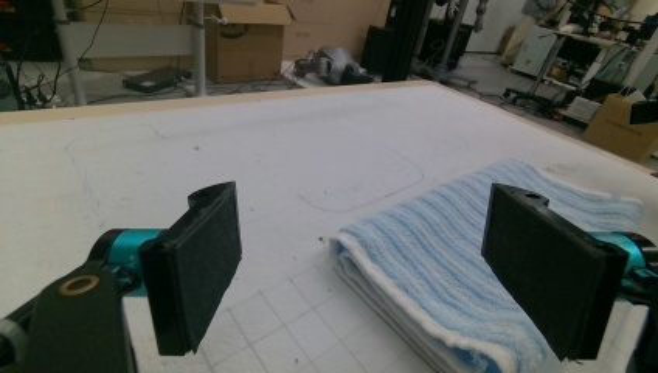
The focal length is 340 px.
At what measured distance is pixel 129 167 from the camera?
0.883 ft

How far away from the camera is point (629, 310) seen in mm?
228

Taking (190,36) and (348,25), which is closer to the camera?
(190,36)

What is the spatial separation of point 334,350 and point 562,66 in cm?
473.2

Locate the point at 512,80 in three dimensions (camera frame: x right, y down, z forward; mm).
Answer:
(2224, -1291, 4056)

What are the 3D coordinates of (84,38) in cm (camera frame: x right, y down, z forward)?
(-108.3, -65.7, 147.8)

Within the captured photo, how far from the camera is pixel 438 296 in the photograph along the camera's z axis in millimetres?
209

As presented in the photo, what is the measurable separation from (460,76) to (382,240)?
392.5cm

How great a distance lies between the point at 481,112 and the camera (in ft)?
1.871

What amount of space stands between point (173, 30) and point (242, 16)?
0.635 meters

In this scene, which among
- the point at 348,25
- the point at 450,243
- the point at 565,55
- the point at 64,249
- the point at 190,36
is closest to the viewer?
the point at 64,249

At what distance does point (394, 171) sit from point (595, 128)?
308.2 cm

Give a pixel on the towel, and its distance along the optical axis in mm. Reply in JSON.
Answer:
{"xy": [466, 257], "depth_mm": 244}

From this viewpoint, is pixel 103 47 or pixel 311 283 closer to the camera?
pixel 311 283

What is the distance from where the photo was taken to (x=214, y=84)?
235.6cm

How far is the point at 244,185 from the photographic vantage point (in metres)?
0.275

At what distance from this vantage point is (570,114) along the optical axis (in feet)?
9.908

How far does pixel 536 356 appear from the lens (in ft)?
0.567
